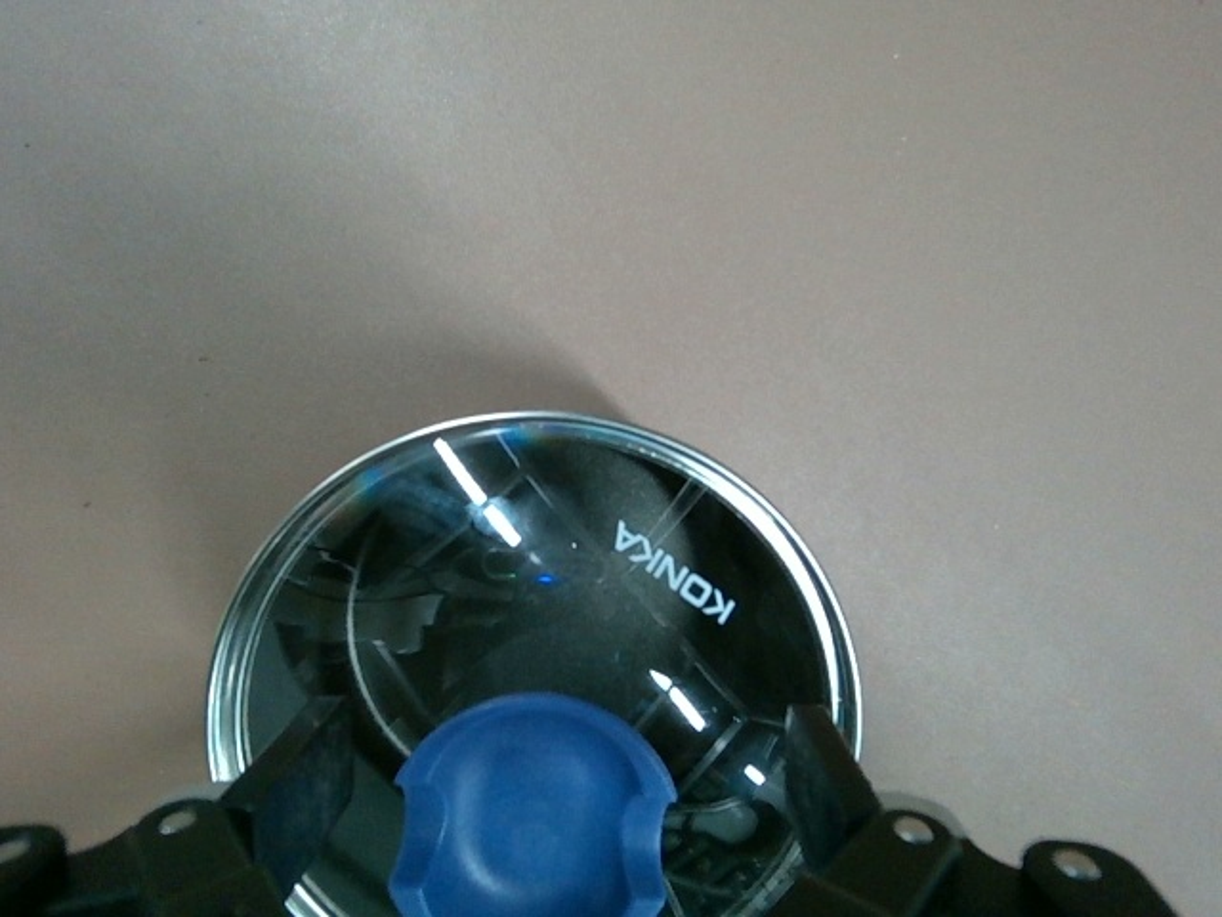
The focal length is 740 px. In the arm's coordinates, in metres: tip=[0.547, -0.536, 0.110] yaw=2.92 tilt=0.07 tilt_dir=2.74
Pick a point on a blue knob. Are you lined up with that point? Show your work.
Blue knob: at (533, 809)
Spot straight below the gripper: (570, 746)
Gap right in the image ~ -0.008 m
Gap up in the image ~ -0.004 m
Image right, in the arm's axes = (cos(yaw), sin(yaw)) = (cos(2.92), sin(2.92)) = (-0.976, 0.220)
Image up, in the arm's axes = (-sin(yaw), cos(yaw)) = (-0.220, -0.976)
Move = gap right * image right + gap up * image up = -0.008 * (-0.976, 0.220) + (-0.004) * (-0.220, -0.976) = (0.009, 0.002) m
Target = tip + move = (0.547, -0.536) + (0.009, 0.002) = (0.556, -0.534) m
Length of the move = sqrt(0.009**2 + 0.002**2) = 0.009 m
Lined up (within 0.02 m)? 0.009 < 0.02, so yes
